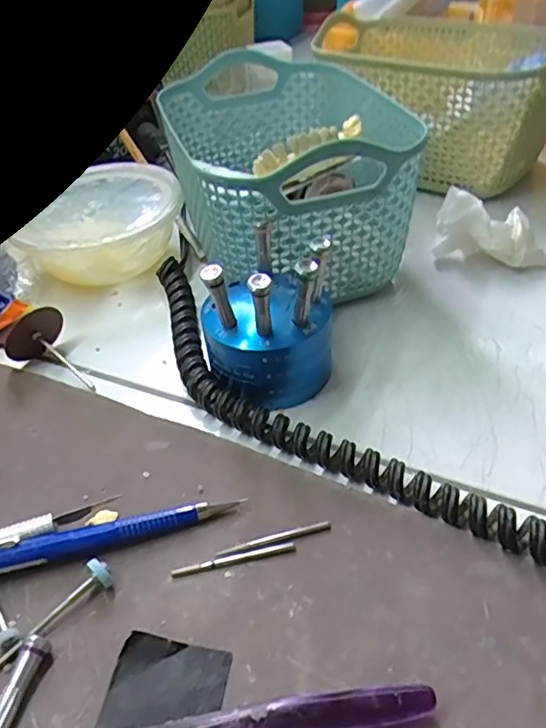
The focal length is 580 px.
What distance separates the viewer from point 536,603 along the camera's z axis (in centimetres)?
18.7

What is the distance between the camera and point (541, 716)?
163 mm

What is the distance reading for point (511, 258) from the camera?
0.33 meters

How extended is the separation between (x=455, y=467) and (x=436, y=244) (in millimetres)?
161

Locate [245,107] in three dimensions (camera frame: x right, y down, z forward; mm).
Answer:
(-18, -170, 388)

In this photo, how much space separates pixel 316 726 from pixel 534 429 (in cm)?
15.2

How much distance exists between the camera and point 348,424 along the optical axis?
25.5cm

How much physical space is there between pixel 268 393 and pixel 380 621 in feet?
0.35

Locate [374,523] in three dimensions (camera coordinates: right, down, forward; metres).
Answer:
(0.037, 0.059, 0.212)

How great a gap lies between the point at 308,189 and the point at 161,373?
130 millimetres

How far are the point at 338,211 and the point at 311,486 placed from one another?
0.13 m

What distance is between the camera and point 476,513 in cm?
20.4

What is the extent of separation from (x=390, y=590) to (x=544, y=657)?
49 mm

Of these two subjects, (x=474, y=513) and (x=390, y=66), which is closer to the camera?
(x=474, y=513)

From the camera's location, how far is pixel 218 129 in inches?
15.37

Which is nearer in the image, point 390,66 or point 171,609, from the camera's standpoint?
point 171,609

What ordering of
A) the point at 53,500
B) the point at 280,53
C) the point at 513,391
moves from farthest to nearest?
the point at 280,53 > the point at 513,391 > the point at 53,500

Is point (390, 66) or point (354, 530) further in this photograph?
point (390, 66)

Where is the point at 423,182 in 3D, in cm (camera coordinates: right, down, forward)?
(10.5, -12.6, 40.7)

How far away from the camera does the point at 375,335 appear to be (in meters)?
0.30

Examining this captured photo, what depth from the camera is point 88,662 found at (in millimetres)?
182

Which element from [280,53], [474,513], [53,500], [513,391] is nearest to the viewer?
[474,513]

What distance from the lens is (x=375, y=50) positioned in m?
0.47
